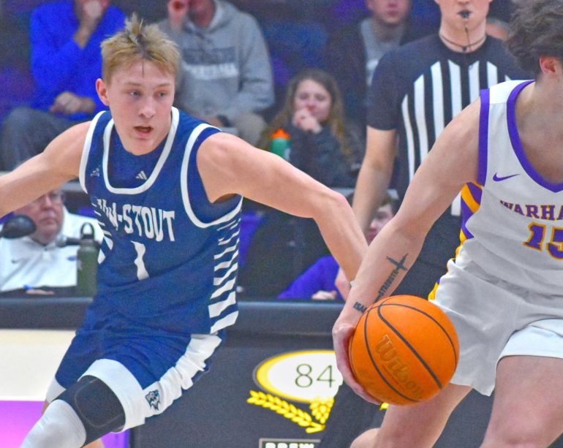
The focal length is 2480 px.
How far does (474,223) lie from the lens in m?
6.81

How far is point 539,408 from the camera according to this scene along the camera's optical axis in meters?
6.20

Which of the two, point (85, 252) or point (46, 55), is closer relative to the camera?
point (85, 252)

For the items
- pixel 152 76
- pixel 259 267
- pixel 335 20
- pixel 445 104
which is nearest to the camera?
pixel 152 76

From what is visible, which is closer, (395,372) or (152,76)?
(395,372)

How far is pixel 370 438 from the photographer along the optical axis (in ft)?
23.4

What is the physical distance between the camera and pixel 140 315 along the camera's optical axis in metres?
7.83

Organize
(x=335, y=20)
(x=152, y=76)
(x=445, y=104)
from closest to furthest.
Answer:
(x=152, y=76) → (x=445, y=104) → (x=335, y=20)

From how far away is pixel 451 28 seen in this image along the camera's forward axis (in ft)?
30.0

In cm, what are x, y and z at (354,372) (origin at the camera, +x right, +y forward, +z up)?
(19, 639, -38)

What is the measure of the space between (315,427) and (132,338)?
2689mm

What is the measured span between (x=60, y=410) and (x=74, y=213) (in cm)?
723

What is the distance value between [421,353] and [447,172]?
0.51 meters

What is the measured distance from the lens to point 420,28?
687 inches

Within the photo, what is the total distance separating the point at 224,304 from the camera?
319 inches

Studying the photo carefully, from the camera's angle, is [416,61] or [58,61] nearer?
[416,61]

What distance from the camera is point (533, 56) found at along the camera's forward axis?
6458 millimetres

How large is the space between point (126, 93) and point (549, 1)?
67.2 inches

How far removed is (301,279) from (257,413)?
1.33 meters

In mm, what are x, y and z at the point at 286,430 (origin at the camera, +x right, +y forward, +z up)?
(23, 10361, -865)

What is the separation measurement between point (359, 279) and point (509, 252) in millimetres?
412

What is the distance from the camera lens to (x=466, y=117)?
6539mm

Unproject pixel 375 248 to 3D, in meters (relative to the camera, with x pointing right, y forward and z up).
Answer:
(0.25, 6.65, -0.07)
